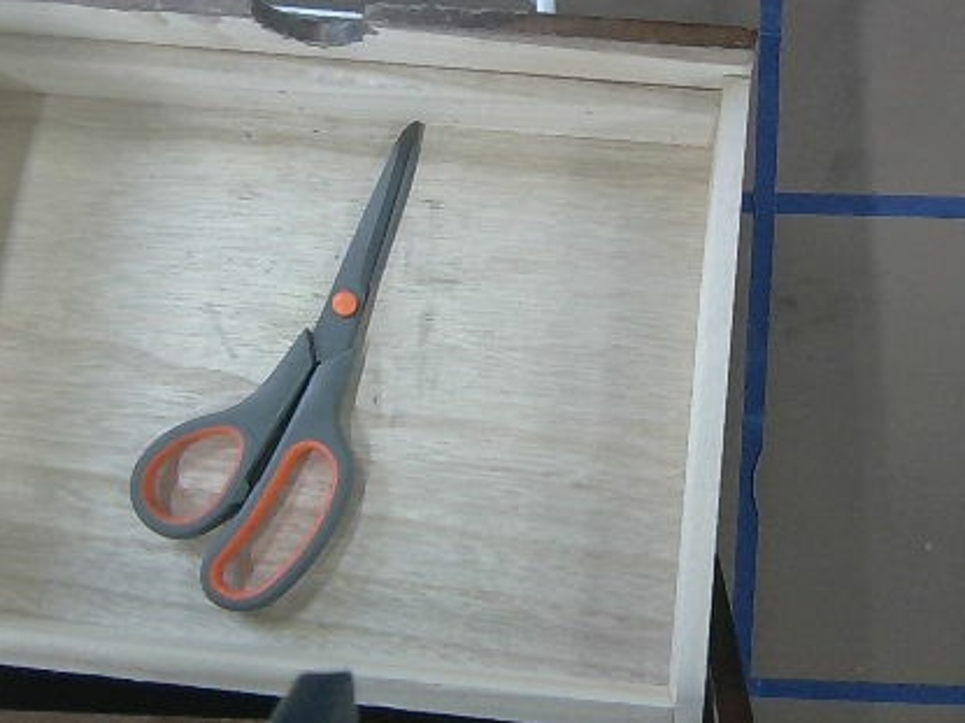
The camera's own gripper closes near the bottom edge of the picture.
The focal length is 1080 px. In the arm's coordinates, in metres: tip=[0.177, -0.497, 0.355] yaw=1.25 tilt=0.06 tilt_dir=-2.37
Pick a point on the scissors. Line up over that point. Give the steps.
Scissors: at (259, 468)
Spot straight below the gripper: (664, 397)
Gap right in the image ≈ -0.156 m
Gap up in the image ≈ -0.023 m
Image right, in the arm's axes = (cos(yaw), sin(yaw)) = (cos(1.25), sin(1.25)) = (0.315, 0.949)
Image up, in the arm's axes = (-sin(yaw), cos(yaw)) = (-0.949, 0.315)
Move = gap right × image right + gap up × image up = -0.156 × (0.315, 0.949) + (-0.023) × (-0.949, 0.315) = (-0.027, -0.155) m
Target = tip + move = (0.177, -0.497) + (-0.027, -0.155) = (0.150, -0.652) m
Length of the move = √((-0.027)² + (-0.155)²) = 0.157 m
Lined up before the move (within 0.02 m)? 0.157 ≥ 0.02, so no
